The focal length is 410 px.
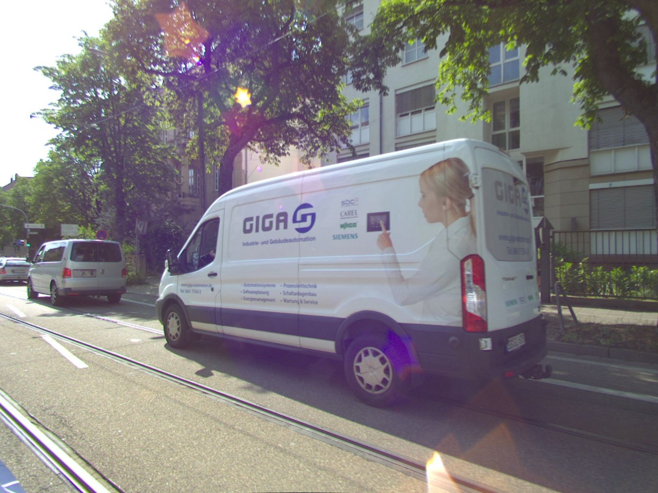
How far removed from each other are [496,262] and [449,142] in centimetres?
109

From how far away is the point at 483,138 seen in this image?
3.44 metres

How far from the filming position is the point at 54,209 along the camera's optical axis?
4175 centimetres

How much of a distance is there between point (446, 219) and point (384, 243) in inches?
24.9

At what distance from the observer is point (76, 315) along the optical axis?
388 inches

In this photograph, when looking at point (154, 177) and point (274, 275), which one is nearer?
point (274, 275)

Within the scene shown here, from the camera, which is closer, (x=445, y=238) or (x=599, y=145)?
(x=445, y=238)

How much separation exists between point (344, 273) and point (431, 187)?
117 centimetres

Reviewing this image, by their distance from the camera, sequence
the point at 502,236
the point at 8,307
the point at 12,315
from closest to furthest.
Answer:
the point at 502,236
the point at 12,315
the point at 8,307

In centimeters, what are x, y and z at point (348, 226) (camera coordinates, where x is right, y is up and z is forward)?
(20, 20, 422)

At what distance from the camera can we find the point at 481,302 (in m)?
3.37

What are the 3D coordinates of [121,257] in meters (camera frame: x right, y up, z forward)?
(-6.31, -0.33, 12.12)

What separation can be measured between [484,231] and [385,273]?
0.96 meters

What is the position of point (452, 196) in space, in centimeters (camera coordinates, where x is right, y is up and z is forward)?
(106, 42, 359)

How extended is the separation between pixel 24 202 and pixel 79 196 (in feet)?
16.8

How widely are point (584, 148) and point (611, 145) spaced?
0.85 meters

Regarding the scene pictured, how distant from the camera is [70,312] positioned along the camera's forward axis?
34.9 ft

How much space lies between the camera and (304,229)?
15.1 ft

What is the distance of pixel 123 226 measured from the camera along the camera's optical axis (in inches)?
818

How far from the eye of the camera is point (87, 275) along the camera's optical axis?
11.4 meters

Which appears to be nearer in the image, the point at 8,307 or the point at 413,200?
the point at 413,200

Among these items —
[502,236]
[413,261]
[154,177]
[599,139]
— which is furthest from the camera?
[154,177]

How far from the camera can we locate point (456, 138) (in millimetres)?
3632
